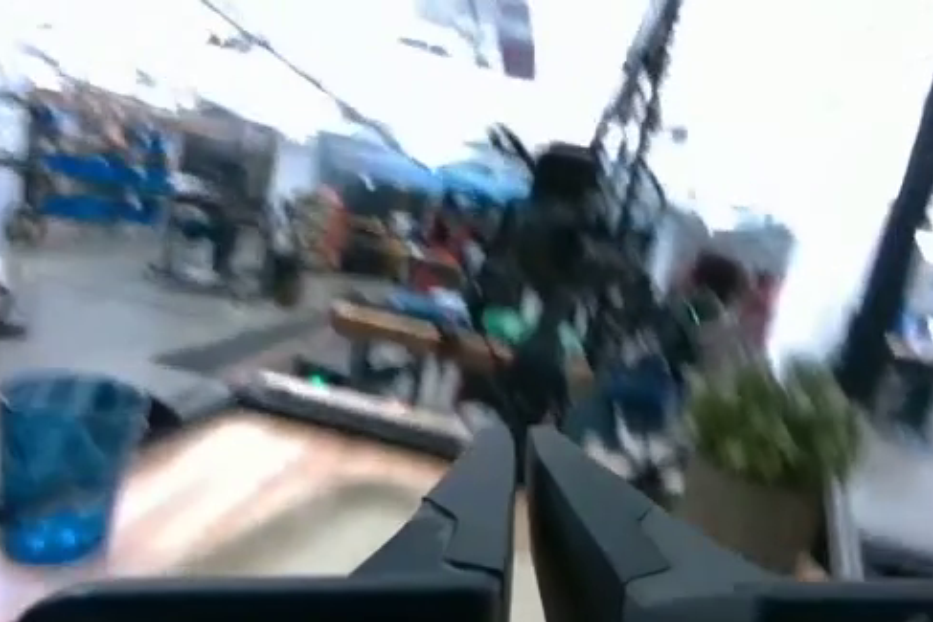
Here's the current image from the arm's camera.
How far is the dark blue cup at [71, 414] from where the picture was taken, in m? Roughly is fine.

Depth: 0.39 metres.

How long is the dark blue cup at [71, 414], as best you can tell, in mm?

around 128 millimetres

